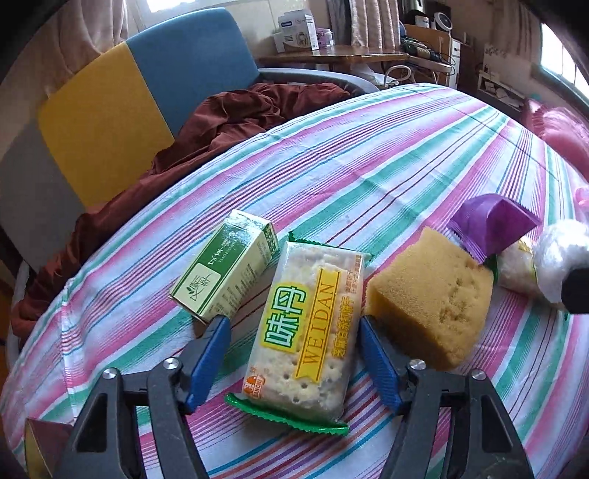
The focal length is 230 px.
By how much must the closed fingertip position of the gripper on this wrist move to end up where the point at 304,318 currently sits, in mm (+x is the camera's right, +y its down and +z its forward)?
(6, -5, -23)

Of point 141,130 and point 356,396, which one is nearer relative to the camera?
point 356,396

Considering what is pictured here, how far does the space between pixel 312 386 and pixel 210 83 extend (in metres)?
0.810

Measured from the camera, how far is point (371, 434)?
0.084 metres

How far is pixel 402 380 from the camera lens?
2.57 inches

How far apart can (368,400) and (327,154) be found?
0.705ft

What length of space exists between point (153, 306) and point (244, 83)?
0.779 metres

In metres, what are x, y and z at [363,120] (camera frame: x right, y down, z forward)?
(0.094, -0.182, 0.250)

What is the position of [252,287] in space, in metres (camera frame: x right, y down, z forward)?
(-0.026, 0.020, 0.144)

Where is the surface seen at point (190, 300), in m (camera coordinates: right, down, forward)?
(-0.055, 0.023, 0.111)

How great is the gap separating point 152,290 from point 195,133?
0.989 feet

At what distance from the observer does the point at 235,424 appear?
9.7cm

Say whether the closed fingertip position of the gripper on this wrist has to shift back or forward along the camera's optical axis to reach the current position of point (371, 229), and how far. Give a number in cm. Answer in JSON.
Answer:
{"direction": "forward", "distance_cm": 2.5}

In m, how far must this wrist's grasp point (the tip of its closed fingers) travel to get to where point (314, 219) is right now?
0.076

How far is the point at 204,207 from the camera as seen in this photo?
19.7 cm

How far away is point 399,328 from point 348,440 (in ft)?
0.213

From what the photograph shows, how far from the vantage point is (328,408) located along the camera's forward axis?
0.277 ft

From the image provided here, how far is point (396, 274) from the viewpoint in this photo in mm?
98

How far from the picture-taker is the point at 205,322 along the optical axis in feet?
0.360

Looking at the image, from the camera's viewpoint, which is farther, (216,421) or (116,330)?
(116,330)

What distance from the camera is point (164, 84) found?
1.481 ft

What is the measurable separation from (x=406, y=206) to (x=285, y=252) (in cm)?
10.7

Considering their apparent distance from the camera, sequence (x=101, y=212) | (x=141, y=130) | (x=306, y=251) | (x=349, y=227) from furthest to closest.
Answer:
(x=141, y=130) > (x=101, y=212) > (x=349, y=227) > (x=306, y=251)

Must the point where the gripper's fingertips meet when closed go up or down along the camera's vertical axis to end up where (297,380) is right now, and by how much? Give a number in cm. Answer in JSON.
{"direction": "down", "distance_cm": 2.1}

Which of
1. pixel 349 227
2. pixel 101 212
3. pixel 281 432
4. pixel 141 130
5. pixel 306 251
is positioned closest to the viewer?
pixel 281 432

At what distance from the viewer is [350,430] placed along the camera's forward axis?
0.088 m

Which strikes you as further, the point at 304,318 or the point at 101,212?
the point at 101,212
